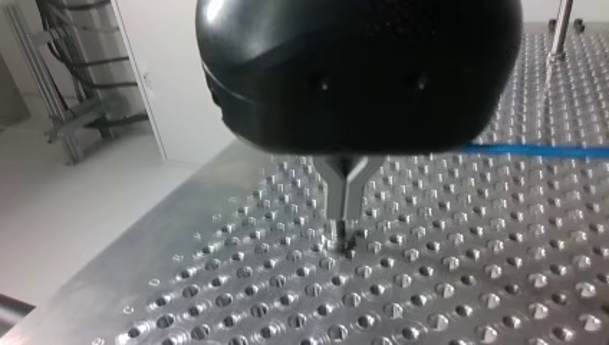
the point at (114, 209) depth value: 159.0 cm
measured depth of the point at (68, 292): 23.3 cm
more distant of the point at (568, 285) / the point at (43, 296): The point at (43, 296)
